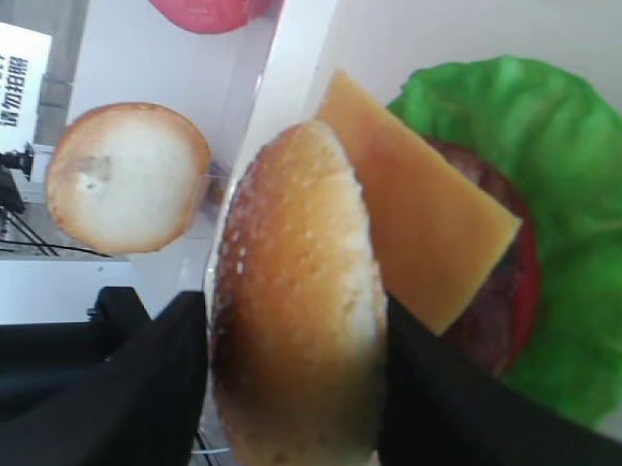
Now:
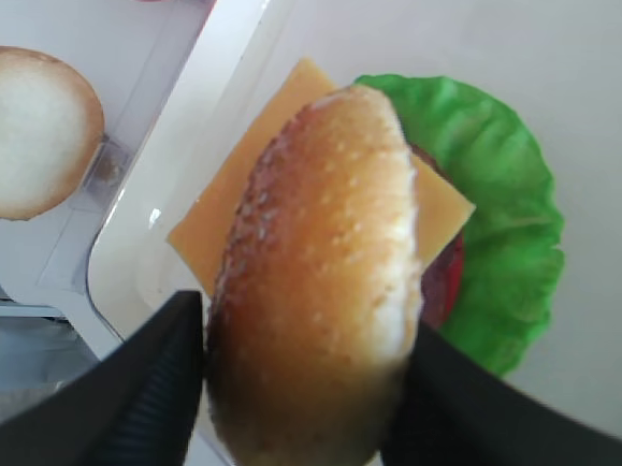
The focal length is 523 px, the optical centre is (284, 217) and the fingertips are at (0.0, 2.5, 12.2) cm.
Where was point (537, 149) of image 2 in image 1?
out of view
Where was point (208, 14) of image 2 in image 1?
[275, 32]
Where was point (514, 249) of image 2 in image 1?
[601, 261]
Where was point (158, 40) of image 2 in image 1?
[238, 65]
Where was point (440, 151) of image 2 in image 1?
[509, 145]
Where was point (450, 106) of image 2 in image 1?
[514, 90]
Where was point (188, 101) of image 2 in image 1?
[270, 121]
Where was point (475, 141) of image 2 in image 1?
[546, 128]
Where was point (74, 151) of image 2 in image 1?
[187, 183]
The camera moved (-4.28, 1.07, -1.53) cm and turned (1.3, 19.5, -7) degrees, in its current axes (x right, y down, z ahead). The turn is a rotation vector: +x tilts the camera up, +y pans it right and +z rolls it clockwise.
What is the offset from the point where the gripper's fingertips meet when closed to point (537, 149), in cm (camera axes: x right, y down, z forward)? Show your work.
In image 1: out of view, so can't triangulate
Depth by eye ≈ 16.7 cm
Right of the camera = (x - centre x) × depth / focal length = (537 - 284) × 16.7 / 523 = 8.1 cm
Down from the camera = (y - centre y) × depth / focal length = (149 - 217) × 16.7 / 523 = -2.2 cm
Offset = (right, down, depth) - fingertips = (8.1, -2.2, 16.7) - (0.0, 2.5, 12.2) = (8.1, -4.7, 4.5) cm
If I closed now, would that point be between the fingertips? no
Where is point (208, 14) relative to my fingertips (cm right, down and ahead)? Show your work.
In image 1: (275, 32)
Lens distortion: small
Without the rotation = (275, 32) rotated by (-1.3, -19.5, 7) degrees = (114, 24)
Disparity in x = 114 - 208 = -94 px
Pixels from centre = 114 - 284 = -170 px
Depth = (focal length × move right - pixels from centre × move ahead) / disparity = (523 × (-4.28) - (-170) × (-1.53)) / (-94) = (-2238.44 - 260.1) / (-94) = -2498.54 / (-94) = 26.6 cm
Right of the camera = (x - centre x) × depth / focal length = (208 - 284) × 26.6 / 523 = -3.9 cm
Down from the camera = (y - centre y) × depth / focal length = (14 - 217) × 26.6 / 523 = -10.3 cm
Offset = (right, down, depth) - fingertips = (-3.9, -10.3, 26.6) - (0.0, 2.5, 12.2) = (-3.9, -12.8, 14.4) cm
If I closed now, would that point be between the fingertips? no
